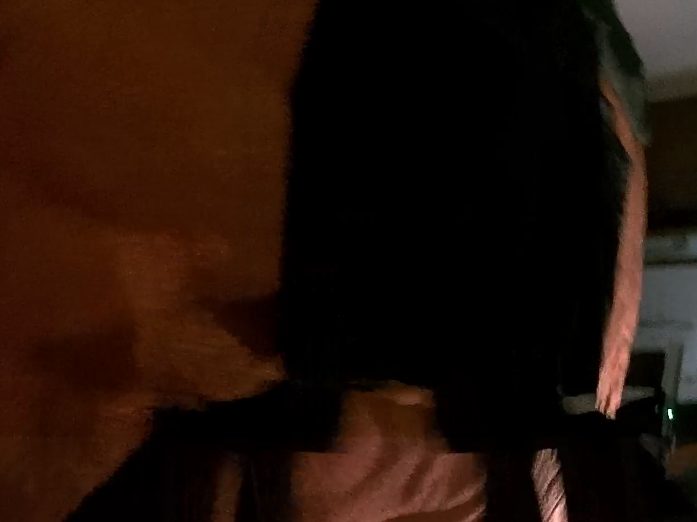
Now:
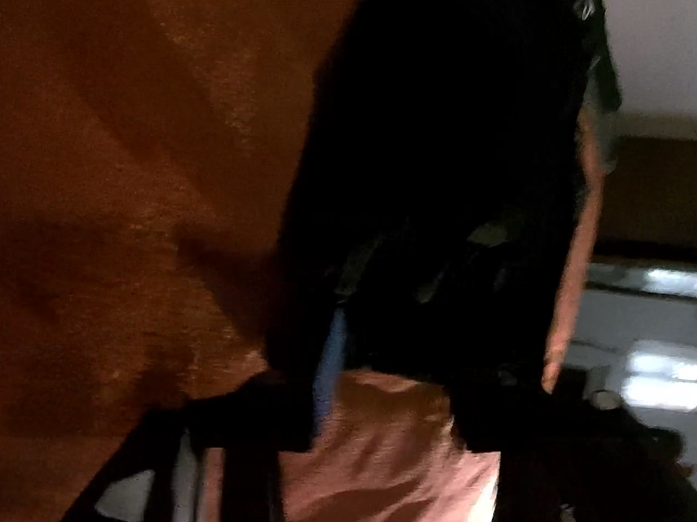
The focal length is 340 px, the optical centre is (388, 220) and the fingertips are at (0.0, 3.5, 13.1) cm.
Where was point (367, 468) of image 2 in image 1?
[419, 491]
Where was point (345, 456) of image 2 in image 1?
[392, 481]
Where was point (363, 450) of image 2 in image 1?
[411, 474]
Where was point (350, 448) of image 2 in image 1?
[396, 472]
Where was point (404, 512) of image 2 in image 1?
out of view
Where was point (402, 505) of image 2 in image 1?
out of view
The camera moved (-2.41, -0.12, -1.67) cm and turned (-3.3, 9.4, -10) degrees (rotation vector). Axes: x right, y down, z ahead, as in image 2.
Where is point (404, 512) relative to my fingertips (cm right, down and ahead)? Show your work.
Match in image 1: out of view, so can't triangulate
Depth by eye ≈ 19.7 cm
Right of the camera ≈ 1.3 cm
Down from the camera ≈ 23.4 cm
Offset = (right, down, depth) − fingertips = (1.3, 23.4, 19.7) − (0.0, 3.5, 13.1) = (1.3, 19.9, 6.6) cm
Between the fingers? no
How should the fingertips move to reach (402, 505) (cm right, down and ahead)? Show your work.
Match in image 1: out of view, so can't triangulate
Depth by eye ≈ 19.1 cm
Right of the camera ≈ 1.0 cm
Down from the camera ≈ 21.8 cm
Offset = (right, down, depth) − fingertips = (1.0, 21.8, 19.1) − (0.0, 3.5, 13.1) = (1.0, 18.3, 6.0) cm
Between the fingers? no
